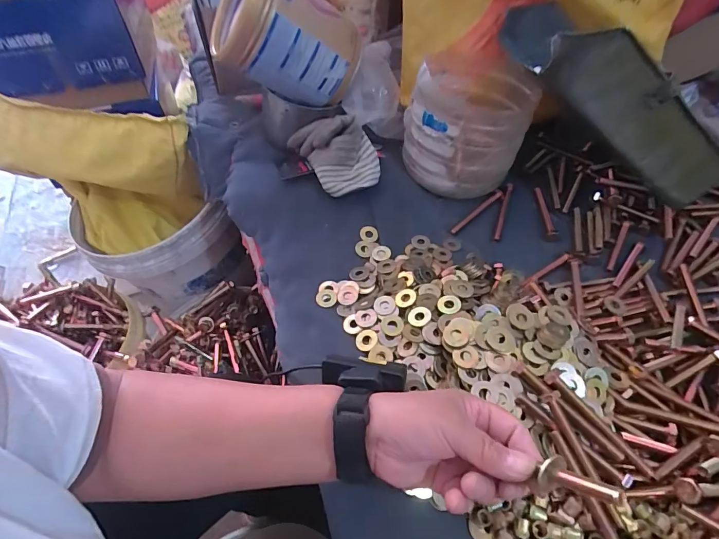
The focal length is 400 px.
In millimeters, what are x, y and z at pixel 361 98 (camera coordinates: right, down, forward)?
(3, -244, 567)

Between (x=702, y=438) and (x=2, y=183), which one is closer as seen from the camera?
(x=702, y=438)

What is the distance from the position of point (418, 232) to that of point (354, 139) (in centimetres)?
14.9

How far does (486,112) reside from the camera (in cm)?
49.6

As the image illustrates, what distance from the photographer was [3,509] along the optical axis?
8.67 inches

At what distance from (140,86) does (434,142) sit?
676 mm

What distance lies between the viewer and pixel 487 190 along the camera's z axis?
579mm

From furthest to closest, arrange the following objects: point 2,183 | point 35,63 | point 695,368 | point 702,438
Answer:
point 2,183 > point 35,63 > point 695,368 > point 702,438

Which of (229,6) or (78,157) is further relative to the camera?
(78,157)

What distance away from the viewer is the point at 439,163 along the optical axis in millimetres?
535

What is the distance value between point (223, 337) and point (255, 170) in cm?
26.8

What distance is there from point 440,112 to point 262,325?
415 mm

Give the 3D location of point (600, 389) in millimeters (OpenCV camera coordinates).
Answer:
(219, 109, 362)

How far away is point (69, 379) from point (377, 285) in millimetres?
302

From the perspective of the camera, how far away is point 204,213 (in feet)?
2.232

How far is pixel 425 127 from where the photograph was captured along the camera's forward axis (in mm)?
514

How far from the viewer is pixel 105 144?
63.5 centimetres

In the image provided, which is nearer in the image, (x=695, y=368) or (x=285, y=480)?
(x=285, y=480)

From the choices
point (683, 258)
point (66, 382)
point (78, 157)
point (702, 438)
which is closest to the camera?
point (66, 382)

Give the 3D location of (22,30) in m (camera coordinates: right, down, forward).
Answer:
(-0.637, -0.453, 0.752)

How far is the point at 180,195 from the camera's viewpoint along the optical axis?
0.794 meters

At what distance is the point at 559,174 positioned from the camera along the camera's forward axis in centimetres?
62.4

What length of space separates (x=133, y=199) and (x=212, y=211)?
0.736 ft
